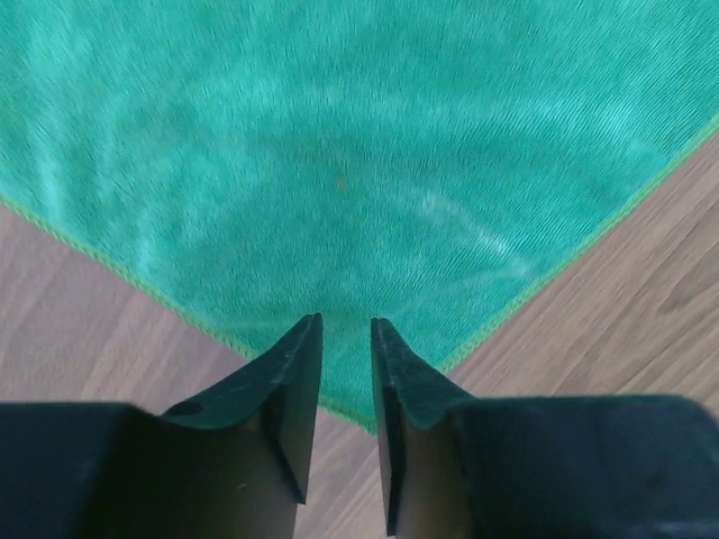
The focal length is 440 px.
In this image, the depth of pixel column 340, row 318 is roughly 18.1 centimeters.
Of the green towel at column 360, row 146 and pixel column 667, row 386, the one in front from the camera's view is the green towel at column 360, row 146.
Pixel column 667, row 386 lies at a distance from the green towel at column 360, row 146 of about 18.2 centimeters.
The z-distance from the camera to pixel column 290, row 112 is 15.0 centimeters.
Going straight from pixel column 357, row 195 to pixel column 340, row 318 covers 5.1 centimeters.
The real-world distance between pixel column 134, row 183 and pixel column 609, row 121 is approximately 17.2 centimeters.
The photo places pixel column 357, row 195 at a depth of 16.2 centimeters.
